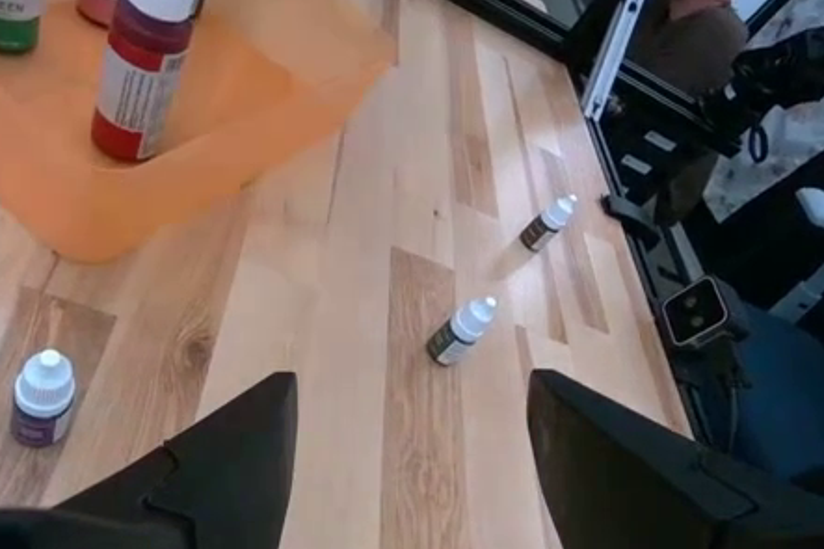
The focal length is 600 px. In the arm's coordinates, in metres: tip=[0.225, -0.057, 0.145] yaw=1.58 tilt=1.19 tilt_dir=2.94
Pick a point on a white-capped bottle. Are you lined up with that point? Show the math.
White-capped bottle: at (551, 218)
Going straight down, the gripper lands: below the picture
Gap right in the picture ≈ 0.193 m
Gap up in the picture ≈ 0.285 m
Picture right, in the arm's axes = (cos(yaw), sin(yaw)) = (cos(1.58), sin(1.58)) = (-0.009, 1.000)
Picture up, in the arm's axes = (-sin(yaw), cos(yaw)) = (-1.000, -0.009)
Move = gap right × picture right + gap up × picture up = 0.193 × (-0.009, 1.000) + 0.285 × (-1.000, -0.009) = (-0.287, 0.190) m
Target = tip + move = (0.225, -0.057) + (-0.287, 0.190) = (-0.062, 0.133) m
Distance to move = √((-0.287)² + 0.190²) = 0.344 m
Lined up (within 0.02 m)? 0.344 ≥ 0.02, so no
